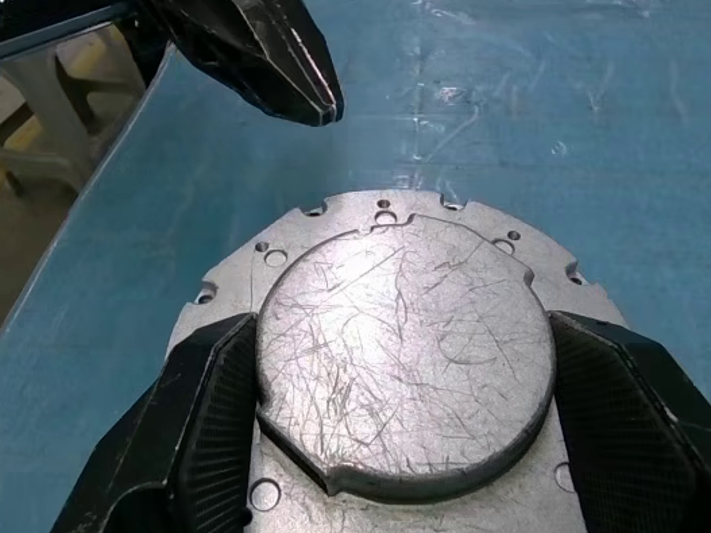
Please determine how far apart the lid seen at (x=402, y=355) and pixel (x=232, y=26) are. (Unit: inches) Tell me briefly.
Pixel (x=232, y=26) lies at a distance from the lid seen at (x=402, y=355) of about 3.3 inches.

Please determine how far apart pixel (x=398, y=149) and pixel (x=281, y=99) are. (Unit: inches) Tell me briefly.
Pixel (x=281, y=99) lies at a distance from pixel (x=398, y=149) of about 3.8 inches.

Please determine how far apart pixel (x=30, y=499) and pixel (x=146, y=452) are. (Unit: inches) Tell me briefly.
Pixel (x=146, y=452) lies at a distance from pixel (x=30, y=499) of about 4.0 inches.

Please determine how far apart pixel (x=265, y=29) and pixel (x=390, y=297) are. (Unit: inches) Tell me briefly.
Pixel (x=390, y=297) lies at a distance from pixel (x=265, y=29) of about 2.7 inches.

